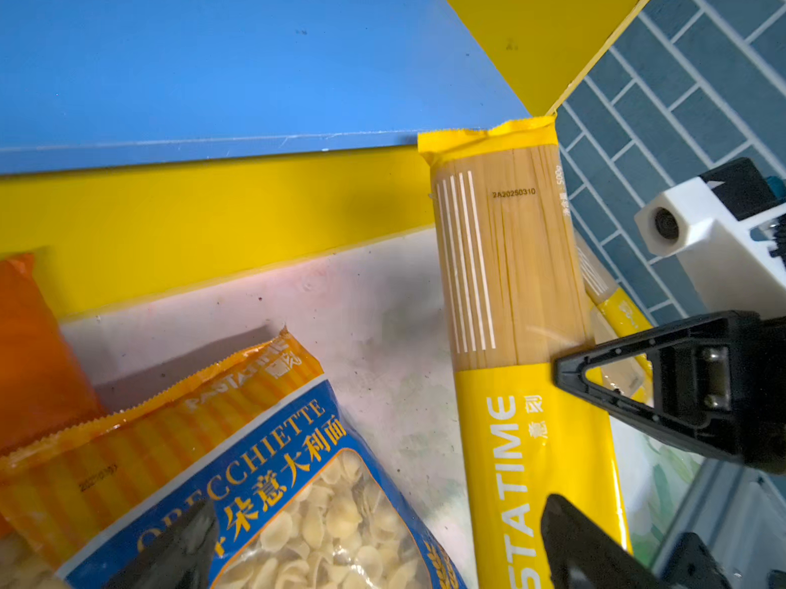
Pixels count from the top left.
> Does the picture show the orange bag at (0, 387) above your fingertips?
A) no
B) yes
B) yes
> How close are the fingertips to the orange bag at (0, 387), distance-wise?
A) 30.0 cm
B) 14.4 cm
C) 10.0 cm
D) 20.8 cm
D) 20.8 cm
